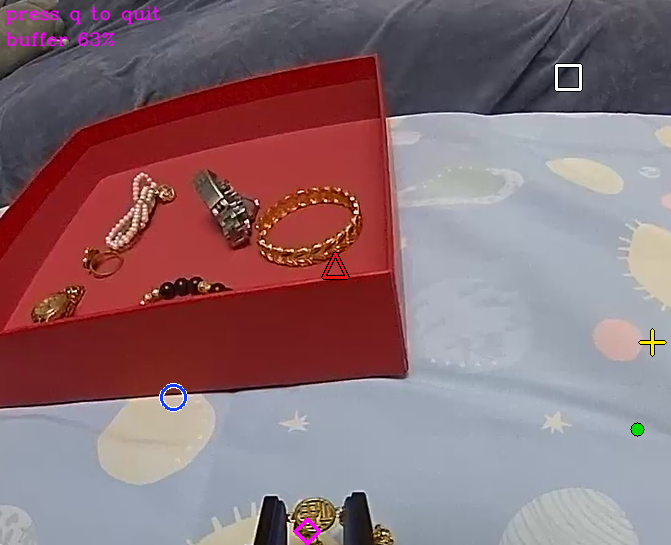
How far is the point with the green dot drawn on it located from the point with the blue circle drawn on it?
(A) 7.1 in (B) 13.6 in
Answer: A
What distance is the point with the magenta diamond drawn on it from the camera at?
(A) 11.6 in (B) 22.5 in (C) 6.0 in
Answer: C
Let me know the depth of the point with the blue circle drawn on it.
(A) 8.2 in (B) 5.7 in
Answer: A
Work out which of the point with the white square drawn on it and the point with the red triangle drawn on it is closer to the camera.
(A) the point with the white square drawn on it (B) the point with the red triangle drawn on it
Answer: B
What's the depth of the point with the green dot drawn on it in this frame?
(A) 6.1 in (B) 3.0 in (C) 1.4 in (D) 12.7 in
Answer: A
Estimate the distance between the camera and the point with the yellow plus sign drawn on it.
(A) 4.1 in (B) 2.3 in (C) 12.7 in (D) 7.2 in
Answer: D
